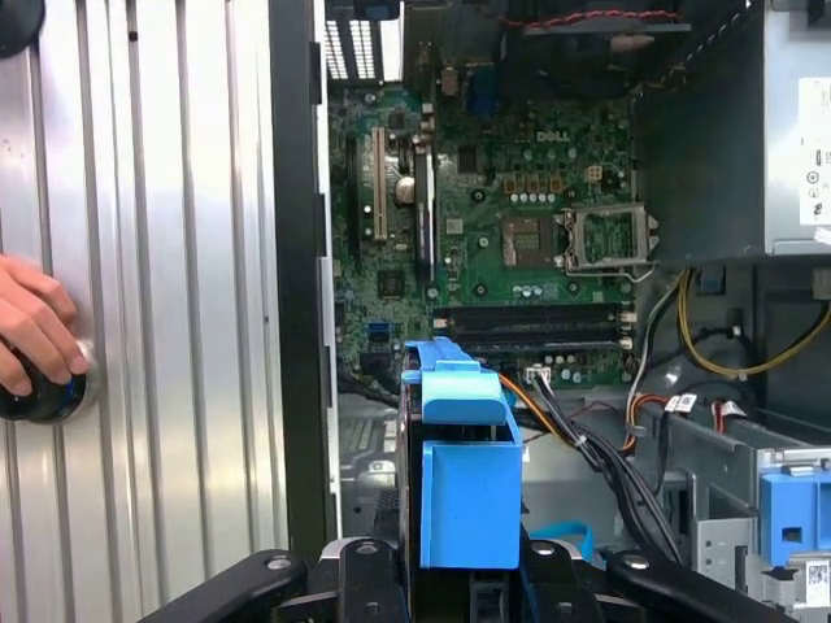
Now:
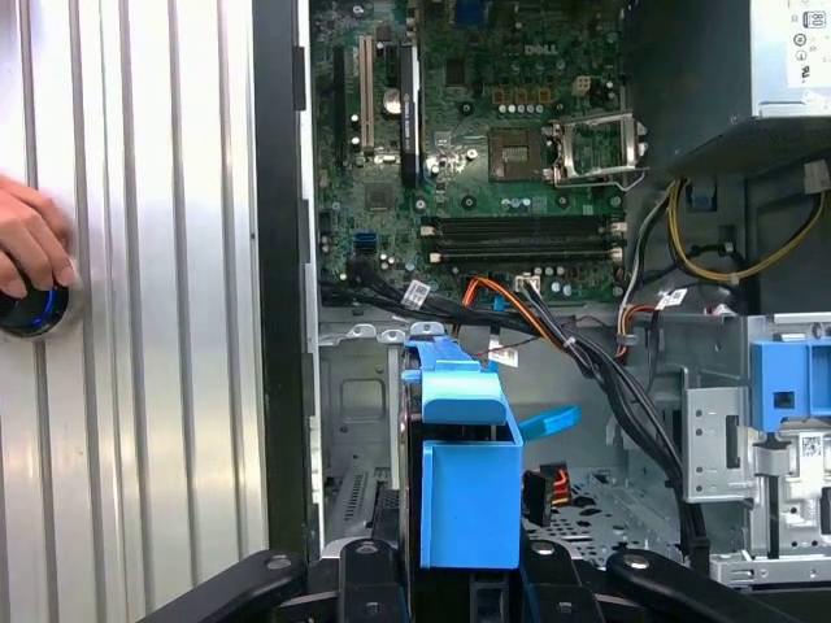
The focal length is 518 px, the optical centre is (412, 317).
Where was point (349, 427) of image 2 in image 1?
[363, 507]
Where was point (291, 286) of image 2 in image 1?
[314, 432]
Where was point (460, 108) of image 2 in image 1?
[472, 195]
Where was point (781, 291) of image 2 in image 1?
[787, 383]
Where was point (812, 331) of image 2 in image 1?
[820, 464]
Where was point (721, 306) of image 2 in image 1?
[729, 404]
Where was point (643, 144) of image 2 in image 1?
[654, 238]
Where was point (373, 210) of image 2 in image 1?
[385, 299]
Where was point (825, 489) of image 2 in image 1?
out of view
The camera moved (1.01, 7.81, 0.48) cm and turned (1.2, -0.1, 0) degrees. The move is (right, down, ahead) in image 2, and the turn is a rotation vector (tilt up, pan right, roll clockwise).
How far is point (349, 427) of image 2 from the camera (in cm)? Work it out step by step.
Match in image 1: (363, 507)
Lens distortion: small
Corrected for the turn = (363, 507) rotated by (-1.2, 0.1, 0) degrees = (364, 519)
Parallax in y = 519 - 427 = 92 px
Pixels from centre = 519 - 317 = 202 px
Depth = (focal length · move down - pixels from centre · move ahead) / parallax = (518 · 7.81 - 202 · 0.48) / 92 = (4045.58 - 96.96) / 92 = 3948.62 / 92 = 42.9 cm
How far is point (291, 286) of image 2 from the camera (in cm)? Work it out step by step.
Match in image 1: (314, 432)
Lens distortion: small
Corrected for the turn = (314, 432) rotated by (-1.2, 0.1, 0) degrees = (314, 443)
Parallax in y = 443 - 286 = 157 px
Pixels from centre = 443 - 317 = 126 px
Depth = (focal length · move down - pixels from centre · move ahead) / parallax = (518 · 7.81 - 126 · 0.48) / 157 = (4045.58 - 60.48) / 157 = 3985.1 / 157 = 25.4 cm
